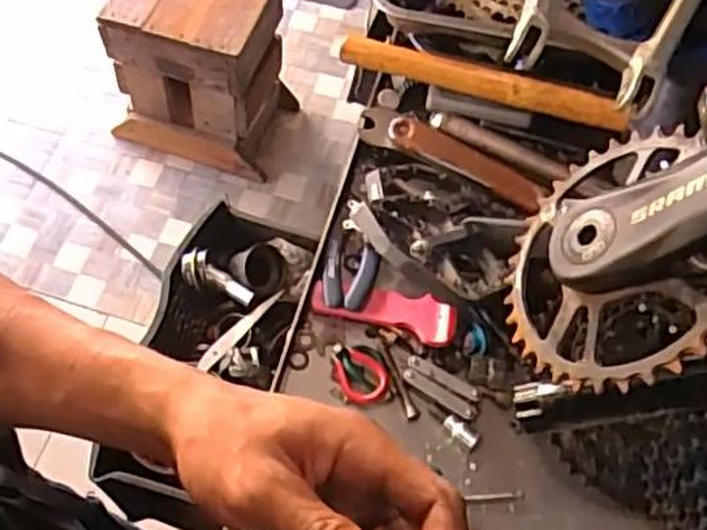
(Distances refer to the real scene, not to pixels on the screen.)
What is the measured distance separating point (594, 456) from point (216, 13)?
3.706 feet

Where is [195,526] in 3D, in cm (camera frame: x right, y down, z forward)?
(-16.0, 26.4, 74.9)

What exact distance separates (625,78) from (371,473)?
0.400 meters

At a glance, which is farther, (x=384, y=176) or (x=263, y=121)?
(x=263, y=121)

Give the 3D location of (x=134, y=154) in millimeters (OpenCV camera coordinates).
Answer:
(-519, -262, 1712)

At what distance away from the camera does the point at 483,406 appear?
2.013 ft

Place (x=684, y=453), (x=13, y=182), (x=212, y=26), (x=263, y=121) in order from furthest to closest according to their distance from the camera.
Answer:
(x=263, y=121) > (x=13, y=182) > (x=212, y=26) > (x=684, y=453)

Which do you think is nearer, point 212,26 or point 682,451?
point 682,451

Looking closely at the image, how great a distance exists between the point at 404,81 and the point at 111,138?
1.160 m

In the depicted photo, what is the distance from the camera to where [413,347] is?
63.5 cm

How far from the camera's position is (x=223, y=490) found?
30.3 centimetres

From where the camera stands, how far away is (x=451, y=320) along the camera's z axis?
0.628 metres

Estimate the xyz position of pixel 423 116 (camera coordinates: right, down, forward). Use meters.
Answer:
(0.067, -0.145, 0.734)

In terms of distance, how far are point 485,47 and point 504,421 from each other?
35.6 cm

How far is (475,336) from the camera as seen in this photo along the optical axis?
24.68 inches

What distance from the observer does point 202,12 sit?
4.629ft

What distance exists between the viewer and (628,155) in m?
0.407

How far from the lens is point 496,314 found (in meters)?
0.629

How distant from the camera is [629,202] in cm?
36.4

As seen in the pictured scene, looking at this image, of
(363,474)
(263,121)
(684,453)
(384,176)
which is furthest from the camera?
(263,121)

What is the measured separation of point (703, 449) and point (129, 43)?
4.022ft

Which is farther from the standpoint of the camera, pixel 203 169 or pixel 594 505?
pixel 203 169
